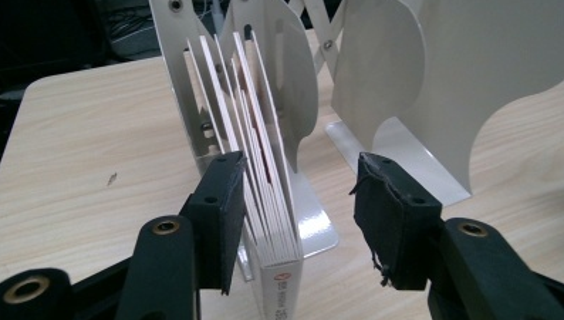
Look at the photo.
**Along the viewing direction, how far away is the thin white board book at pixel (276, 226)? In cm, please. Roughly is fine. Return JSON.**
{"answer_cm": 11}

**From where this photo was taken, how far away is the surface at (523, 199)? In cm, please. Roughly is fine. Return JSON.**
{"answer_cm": 28}

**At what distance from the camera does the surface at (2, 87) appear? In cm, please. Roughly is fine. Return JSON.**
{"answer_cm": 114}

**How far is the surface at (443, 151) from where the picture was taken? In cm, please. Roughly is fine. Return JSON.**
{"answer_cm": 30}

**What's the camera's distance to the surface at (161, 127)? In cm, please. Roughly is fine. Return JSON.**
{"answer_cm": 34}

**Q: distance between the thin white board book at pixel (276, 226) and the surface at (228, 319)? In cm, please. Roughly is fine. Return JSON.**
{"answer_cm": 14}

